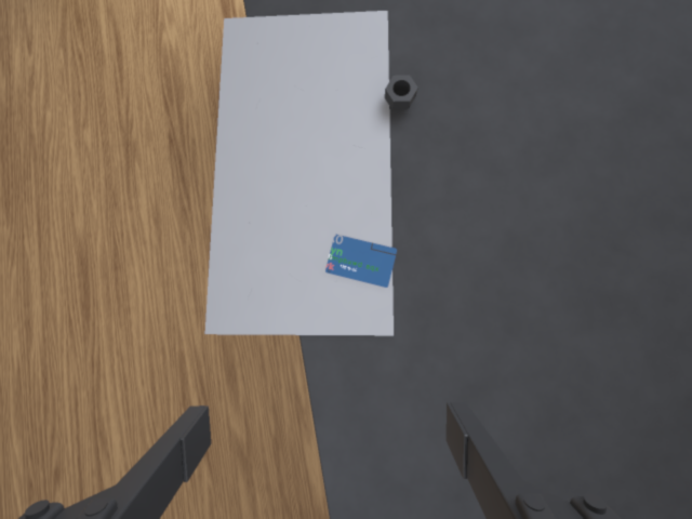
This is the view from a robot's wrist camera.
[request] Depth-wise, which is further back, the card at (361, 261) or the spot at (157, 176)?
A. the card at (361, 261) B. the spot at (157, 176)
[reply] B. the spot at (157, 176)
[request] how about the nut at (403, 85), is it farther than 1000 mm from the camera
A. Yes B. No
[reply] B. No
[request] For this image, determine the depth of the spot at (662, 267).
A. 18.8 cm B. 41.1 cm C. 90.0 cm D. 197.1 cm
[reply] B. 41.1 cm
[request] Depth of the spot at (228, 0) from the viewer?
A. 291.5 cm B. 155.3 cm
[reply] B. 155.3 cm
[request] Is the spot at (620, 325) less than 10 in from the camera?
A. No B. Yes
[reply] A. No
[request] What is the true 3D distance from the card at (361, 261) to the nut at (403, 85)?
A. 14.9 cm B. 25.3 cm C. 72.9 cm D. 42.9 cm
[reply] B. 25.3 cm
